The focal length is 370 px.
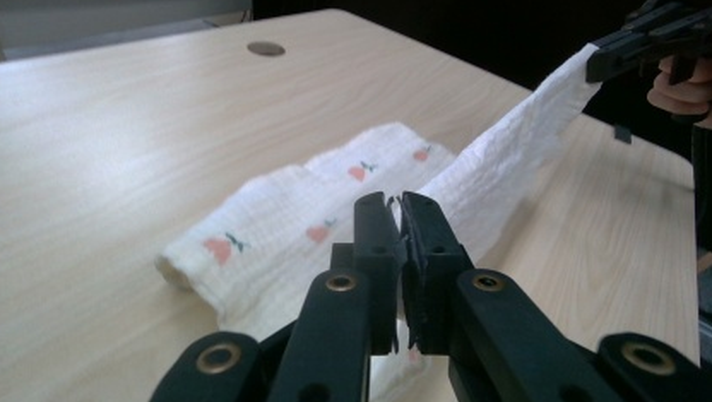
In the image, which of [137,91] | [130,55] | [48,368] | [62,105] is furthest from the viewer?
[130,55]

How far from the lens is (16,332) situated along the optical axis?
182mm

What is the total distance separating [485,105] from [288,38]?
287 mm

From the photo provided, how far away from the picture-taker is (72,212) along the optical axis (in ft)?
0.79

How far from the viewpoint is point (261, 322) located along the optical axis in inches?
8.22

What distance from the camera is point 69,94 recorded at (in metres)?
0.33

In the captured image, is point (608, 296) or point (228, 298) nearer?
point (228, 298)

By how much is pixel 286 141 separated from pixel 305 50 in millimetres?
221

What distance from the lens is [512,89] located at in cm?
53.5

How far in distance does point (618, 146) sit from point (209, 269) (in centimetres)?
49.4

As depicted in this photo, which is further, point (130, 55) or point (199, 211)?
point (130, 55)

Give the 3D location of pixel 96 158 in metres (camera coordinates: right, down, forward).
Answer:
(-0.196, -0.032, 0.280)

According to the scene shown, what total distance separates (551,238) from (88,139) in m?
0.39

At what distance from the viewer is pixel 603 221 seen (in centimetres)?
33.6

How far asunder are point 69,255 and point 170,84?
22.2 cm

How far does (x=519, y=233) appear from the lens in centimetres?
30.4

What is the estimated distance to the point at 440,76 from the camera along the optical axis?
0.52 m

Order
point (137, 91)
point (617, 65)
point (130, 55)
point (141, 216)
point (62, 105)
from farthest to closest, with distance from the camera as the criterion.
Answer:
point (130, 55) > point (137, 91) > point (62, 105) > point (617, 65) > point (141, 216)

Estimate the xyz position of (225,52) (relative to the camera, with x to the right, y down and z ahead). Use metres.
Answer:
(-0.161, -0.184, 0.456)

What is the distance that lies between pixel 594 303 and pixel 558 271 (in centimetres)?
3.1

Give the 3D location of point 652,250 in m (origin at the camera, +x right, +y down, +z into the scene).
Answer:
(0.258, 0.043, 0.319)

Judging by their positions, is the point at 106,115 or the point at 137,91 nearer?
the point at 106,115

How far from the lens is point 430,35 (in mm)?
993
